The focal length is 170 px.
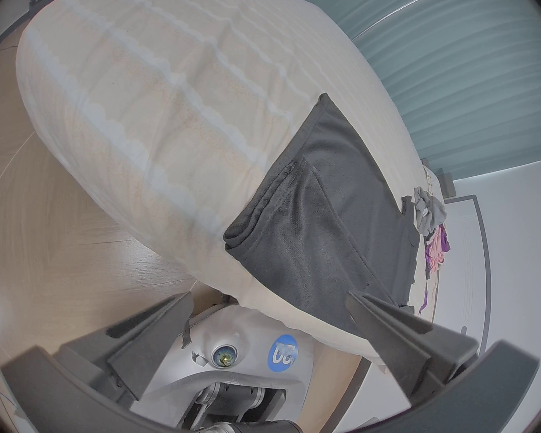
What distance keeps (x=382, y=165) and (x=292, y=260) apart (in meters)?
0.38

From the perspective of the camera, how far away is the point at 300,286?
170 millimetres

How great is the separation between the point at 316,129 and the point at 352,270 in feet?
0.69

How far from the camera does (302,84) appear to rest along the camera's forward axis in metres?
0.23

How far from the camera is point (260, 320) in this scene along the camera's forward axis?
1.071ft

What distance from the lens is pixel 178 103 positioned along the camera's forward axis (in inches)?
4.70

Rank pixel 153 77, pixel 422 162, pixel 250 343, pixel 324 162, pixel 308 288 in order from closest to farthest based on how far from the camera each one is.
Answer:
1. pixel 153 77
2. pixel 308 288
3. pixel 324 162
4. pixel 250 343
5. pixel 422 162

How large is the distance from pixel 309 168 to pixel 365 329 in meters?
0.17

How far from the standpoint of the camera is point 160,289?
426mm

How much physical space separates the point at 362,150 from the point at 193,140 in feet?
1.00

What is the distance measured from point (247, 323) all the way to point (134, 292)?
0.35 m

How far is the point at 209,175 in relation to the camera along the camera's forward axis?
0.13 m

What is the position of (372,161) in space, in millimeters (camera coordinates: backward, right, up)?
(-312, 213, 114)

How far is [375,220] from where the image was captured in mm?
294

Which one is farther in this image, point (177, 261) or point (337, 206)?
point (337, 206)

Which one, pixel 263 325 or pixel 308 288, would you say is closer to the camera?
pixel 308 288

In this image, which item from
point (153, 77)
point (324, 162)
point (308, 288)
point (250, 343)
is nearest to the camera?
point (153, 77)

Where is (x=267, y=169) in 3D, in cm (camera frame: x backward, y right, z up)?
(-16.7, -0.3, 4.7)

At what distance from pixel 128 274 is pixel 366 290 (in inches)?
22.86

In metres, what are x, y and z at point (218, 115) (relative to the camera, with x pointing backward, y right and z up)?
(-0.142, -0.049, 0.096)

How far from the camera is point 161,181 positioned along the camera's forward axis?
114 mm

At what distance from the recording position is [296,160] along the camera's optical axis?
7.44 inches

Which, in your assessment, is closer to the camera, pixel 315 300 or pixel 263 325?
pixel 315 300
